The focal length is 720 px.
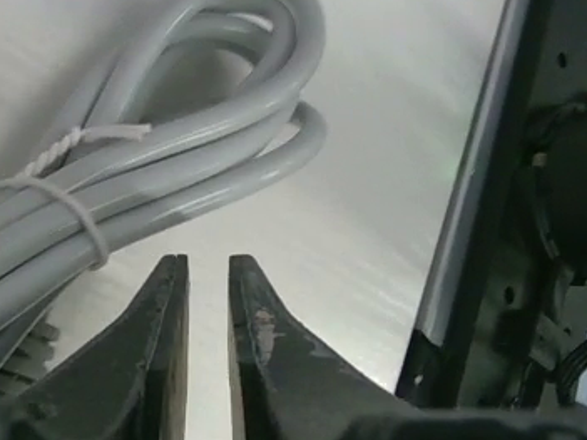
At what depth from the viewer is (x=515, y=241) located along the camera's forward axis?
26.3cm

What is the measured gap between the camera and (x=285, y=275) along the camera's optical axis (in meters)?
0.21

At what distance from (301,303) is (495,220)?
85mm

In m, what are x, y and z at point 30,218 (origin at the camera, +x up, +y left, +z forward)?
(0.000, 0.047, 0.126)

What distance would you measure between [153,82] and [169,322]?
3.31 inches

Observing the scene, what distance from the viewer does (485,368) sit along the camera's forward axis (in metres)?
0.25

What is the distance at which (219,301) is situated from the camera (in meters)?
0.19

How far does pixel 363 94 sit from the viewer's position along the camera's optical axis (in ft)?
0.77

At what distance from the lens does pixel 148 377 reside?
8.4 centimetres

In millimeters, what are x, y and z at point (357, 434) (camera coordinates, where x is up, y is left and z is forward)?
(-10, -3, 36)

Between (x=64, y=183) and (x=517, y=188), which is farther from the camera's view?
(x=517, y=188)

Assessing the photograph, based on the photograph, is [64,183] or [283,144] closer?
[64,183]

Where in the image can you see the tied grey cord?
[166, 159]

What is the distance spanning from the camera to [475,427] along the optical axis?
36 millimetres

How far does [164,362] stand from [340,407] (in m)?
0.03

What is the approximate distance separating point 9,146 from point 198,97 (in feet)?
0.17

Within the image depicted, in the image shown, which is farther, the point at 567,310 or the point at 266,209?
the point at 567,310

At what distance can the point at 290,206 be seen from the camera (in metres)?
0.21
